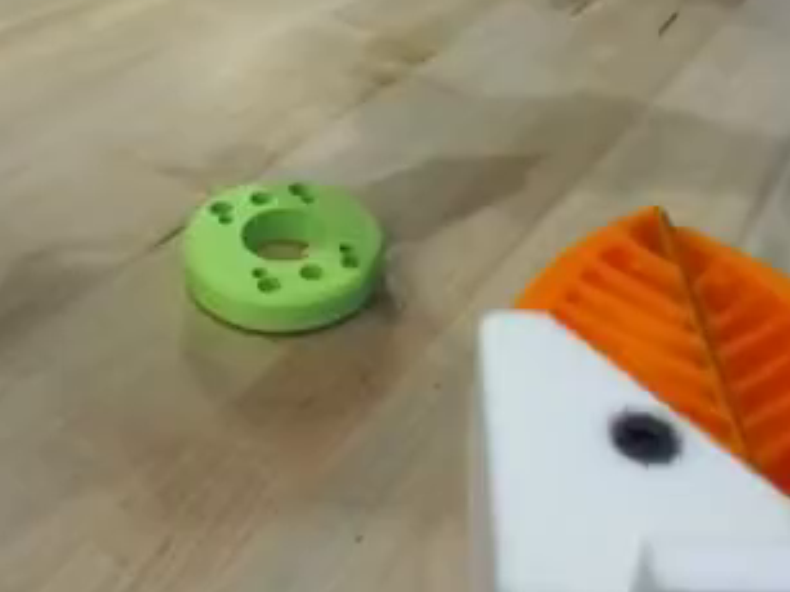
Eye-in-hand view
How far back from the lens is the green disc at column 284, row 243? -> roughly 43.8 centimeters
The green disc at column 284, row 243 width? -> roughly 8.3 centimeters
